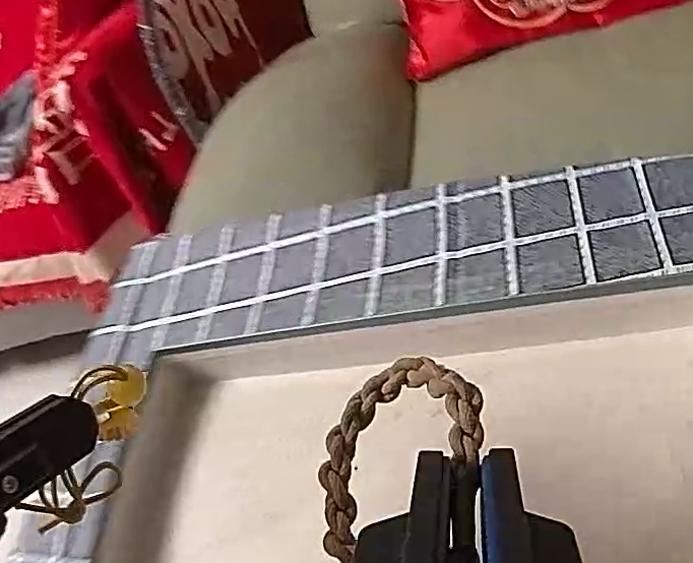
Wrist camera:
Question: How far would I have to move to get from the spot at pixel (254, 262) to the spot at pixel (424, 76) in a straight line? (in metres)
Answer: 0.398 m.

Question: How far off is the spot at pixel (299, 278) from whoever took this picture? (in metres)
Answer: 0.383 m.

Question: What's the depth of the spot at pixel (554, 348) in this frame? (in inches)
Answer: 10.5 in.

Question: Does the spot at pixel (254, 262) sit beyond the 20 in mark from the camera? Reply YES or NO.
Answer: NO.

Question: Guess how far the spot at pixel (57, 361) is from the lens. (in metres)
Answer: 1.434 m.

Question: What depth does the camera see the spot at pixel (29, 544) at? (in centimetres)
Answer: 33.3 cm.

